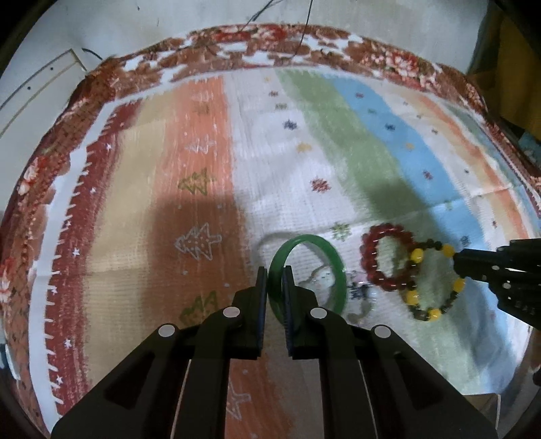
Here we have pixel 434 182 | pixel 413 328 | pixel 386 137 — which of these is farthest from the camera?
pixel 386 137

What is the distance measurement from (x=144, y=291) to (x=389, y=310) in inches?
8.56

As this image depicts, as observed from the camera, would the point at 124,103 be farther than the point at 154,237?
Yes

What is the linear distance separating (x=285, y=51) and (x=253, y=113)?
1.345 feet

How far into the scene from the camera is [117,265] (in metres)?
0.16

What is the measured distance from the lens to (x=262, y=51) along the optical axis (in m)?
0.46

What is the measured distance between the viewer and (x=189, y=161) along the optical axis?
22.7 centimetres

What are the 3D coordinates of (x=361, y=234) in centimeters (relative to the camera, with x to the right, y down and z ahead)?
(8.7, 1.1, 19.2)

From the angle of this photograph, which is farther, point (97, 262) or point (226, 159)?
point (226, 159)

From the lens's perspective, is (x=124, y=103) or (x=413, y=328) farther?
(x=124, y=103)

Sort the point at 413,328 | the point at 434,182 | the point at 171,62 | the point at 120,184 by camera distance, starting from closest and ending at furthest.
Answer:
the point at 413,328, the point at 120,184, the point at 434,182, the point at 171,62

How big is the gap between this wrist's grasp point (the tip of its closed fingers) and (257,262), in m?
0.04

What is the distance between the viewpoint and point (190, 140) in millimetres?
248

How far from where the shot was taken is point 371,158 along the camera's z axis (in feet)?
0.83

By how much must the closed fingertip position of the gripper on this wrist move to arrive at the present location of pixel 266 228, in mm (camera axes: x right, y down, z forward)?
(-6, -30, 59)

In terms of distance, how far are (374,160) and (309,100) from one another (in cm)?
16.9

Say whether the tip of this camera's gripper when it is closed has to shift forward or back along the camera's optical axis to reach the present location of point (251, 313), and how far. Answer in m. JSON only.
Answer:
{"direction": "back", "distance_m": 0.049}

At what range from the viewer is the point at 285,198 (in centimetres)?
20.8

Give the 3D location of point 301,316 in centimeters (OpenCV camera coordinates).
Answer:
(1.2, 3.9, 7.9)

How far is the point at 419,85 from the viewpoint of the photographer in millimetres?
521

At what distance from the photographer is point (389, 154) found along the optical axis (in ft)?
0.86

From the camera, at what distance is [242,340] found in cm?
6.8

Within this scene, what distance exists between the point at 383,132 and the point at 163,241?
35.5cm

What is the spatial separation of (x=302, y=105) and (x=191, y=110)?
0.19 meters

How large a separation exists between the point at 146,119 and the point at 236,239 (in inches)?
11.53

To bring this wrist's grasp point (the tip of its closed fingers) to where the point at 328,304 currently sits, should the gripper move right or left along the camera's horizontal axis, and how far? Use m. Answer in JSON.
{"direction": "right", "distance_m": 0.044}

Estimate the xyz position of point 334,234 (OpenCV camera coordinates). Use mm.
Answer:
(58, 10, 191)
